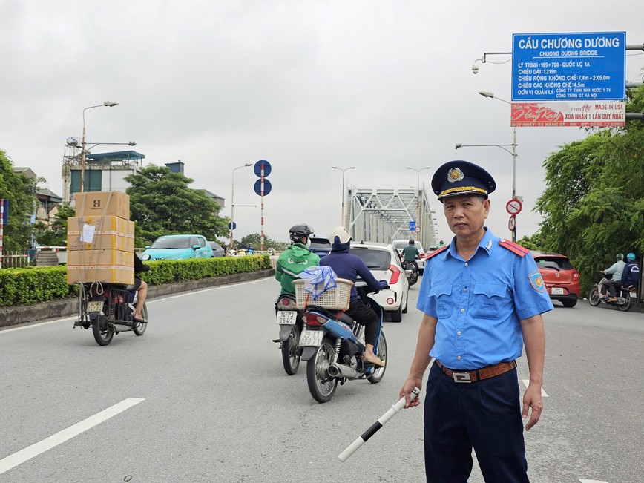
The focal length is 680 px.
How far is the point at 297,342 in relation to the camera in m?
7.45

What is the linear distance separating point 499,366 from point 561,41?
599 inches

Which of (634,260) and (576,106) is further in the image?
(634,260)

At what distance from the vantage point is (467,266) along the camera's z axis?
2.98 m

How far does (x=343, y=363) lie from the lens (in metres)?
6.63

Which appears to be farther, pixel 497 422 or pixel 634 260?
pixel 634 260

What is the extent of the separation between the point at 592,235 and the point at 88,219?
17.1 meters

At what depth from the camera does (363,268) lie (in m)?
6.76

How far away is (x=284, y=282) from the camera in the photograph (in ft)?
24.9

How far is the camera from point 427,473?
3.01 meters

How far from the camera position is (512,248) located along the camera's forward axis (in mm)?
2973

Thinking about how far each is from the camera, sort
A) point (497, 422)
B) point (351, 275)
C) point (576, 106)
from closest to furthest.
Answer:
point (497, 422) < point (351, 275) < point (576, 106)

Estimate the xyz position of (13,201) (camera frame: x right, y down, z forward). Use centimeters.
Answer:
(-1795, -233, 3969)

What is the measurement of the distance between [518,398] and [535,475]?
165 cm

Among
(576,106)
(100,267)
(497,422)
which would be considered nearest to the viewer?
(497,422)

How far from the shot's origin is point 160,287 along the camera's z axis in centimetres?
1816

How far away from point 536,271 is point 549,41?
49.1 ft

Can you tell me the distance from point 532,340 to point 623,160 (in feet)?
62.2

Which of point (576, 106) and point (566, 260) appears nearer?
point (576, 106)

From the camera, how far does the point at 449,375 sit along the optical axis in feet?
9.57

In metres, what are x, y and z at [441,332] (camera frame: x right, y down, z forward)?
(0.52, 0.40, 2.99)

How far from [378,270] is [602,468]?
8.80 metres

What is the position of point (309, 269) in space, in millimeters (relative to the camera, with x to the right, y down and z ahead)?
(-116, 266, 6438)
